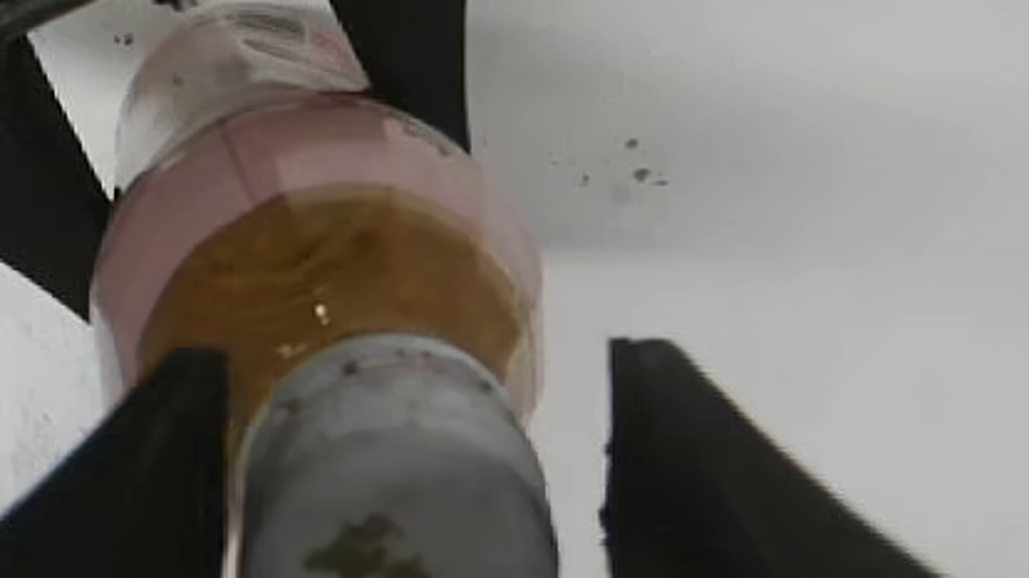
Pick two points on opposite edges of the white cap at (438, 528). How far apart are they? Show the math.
Physical size ≈ 2.8 cm
Edge pixels: (244, 528), (551, 528)
Size in pixels = 551 - 244 = 307 px
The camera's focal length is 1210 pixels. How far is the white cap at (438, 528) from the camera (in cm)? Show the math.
Depth = focal length · physical size / size in pixels = 1210 · 2.8 / 307 = 11.0 cm
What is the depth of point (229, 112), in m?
0.170
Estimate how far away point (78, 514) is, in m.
0.087
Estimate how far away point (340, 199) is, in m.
0.147
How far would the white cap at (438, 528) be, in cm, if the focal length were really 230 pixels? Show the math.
Depth = focal length · physical size / size in pixels = 230 · 2.8 / 307 = 2.1 cm
